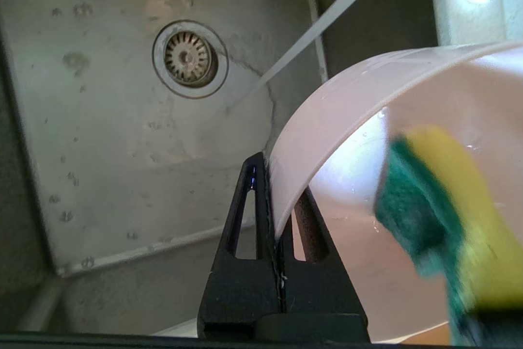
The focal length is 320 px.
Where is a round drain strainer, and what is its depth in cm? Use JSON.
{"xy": [190, 61], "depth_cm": 48.8}
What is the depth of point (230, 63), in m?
0.51
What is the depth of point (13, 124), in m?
0.38
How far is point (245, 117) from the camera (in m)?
0.52
